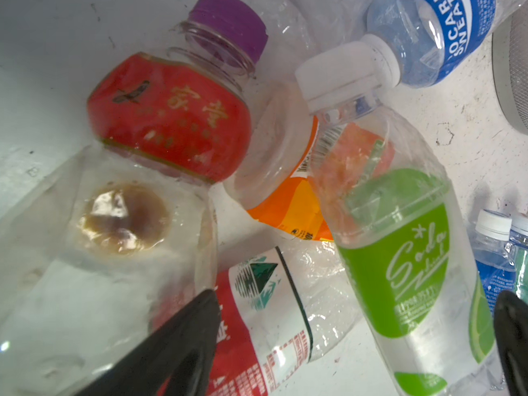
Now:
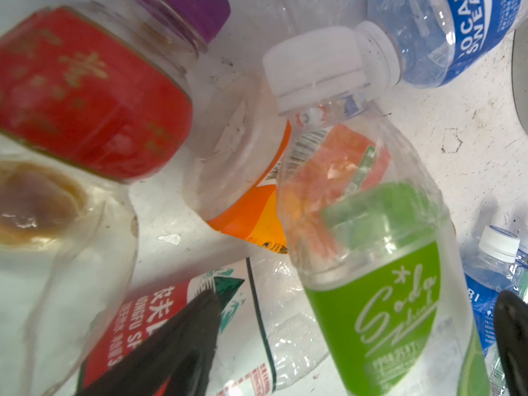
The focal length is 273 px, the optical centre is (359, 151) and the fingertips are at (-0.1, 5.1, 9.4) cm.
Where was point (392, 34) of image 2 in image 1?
[392, 43]
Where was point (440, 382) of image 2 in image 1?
[454, 319]
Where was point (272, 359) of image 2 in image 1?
[309, 327]
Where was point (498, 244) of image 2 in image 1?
[493, 224]
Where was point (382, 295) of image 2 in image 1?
[405, 248]
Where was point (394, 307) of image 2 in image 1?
[415, 257]
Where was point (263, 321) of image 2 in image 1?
[299, 294]
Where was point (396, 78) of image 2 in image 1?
[396, 80]
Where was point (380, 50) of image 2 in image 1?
[383, 57]
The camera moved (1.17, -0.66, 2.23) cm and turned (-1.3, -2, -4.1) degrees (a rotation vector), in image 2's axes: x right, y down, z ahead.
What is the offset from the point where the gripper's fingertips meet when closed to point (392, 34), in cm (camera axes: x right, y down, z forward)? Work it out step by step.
Same point in image 1: (392, 43)
Lens distortion: small
With the camera's turn undone = (392, 43) rotated by (1.3, 2, 4.1) degrees = (410, 38)
Disparity in x = 410 − 392 = 18 px
Pixels from centre = 410 − 359 = 51 px
Depth = (focal length × move right − pixels from centre × move ahead) / disparity = (273 × 1.17 − 51 × 2.23) / 18 = (319.41 − 113.73) / 18 = 205.68 / 18 = 11.4 cm
Right of the camera ≈ 1.4 cm
Down from the camera ≈ -4.6 cm
From the fingertips = (right, down, depth) − fingertips = (1.4, -4.6, 11.4) − (-0.1, 5.1, 9.4) = (1.5, -9.7, 2.0) cm
Between the fingers? no
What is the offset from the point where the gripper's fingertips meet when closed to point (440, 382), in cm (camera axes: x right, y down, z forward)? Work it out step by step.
Same point in image 1: (454, 319)
Lens distortion: small
With the camera's turn undone = (454, 319) rotated by (1.3, 2, 4.1) degrees = (451, 319)
Disparity in y = 319 − 382 = -63 px
Pixels from centre = 319 − 151 = 168 px
Depth = (focal length × move down − pixels from centre × move ahead) / disparity = (273 × (-0.66) − 168 × 2.23) / (-63) = (-180.18 − 374.64) / (-63) = -554.82 / (-63) = 8.8 cm
Right of the camera ≈ 2.6 cm
Down from the camera ≈ 7.0 cm
From the fingertips = (right, down, depth) − fingertips = (2.6, 7.0, 8.8) − (-0.1, 5.1, 9.4) = (2.7, 1.9, -0.6) cm
Between the fingers? maybe
